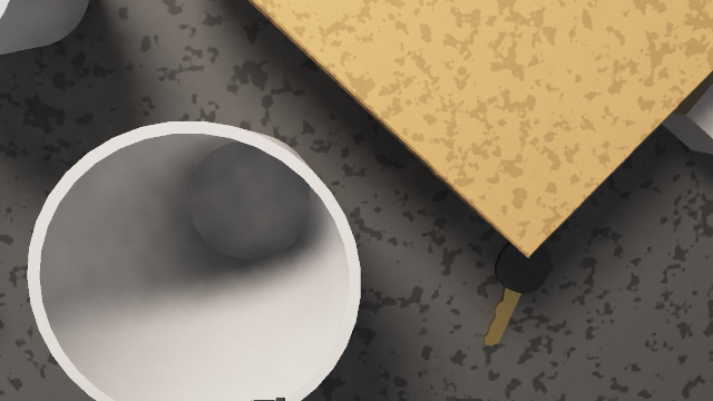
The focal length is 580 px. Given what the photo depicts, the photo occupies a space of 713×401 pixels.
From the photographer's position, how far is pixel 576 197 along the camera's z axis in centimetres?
19.3

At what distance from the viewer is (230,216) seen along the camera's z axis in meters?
0.259

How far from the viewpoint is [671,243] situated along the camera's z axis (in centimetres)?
27.7

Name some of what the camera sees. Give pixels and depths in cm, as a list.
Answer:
- cup [194,269]: 23.6 cm
- block [694,118]: 23.6 cm
- key [516,284]: 27.4 cm

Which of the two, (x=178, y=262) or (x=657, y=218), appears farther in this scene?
(x=657, y=218)

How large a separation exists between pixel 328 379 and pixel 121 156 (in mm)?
168

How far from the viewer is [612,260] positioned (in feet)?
0.909

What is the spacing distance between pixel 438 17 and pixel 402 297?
0.140 m

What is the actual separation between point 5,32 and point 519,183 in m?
0.167

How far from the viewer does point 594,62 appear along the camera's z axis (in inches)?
7.27

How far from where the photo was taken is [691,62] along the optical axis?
18.6 centimetres

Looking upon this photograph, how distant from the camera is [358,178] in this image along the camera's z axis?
26.3 cm

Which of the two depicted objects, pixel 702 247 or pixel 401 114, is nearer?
pixel 401 114

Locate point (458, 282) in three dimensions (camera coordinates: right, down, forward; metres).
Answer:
(0.048, 0.039, 0.275)

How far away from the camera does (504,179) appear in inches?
7.51

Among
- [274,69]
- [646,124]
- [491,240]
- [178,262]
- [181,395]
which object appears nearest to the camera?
[181,395]

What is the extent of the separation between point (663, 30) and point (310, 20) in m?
0.111

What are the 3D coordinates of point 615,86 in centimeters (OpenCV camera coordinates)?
(8.3, -3.6, 18.7)
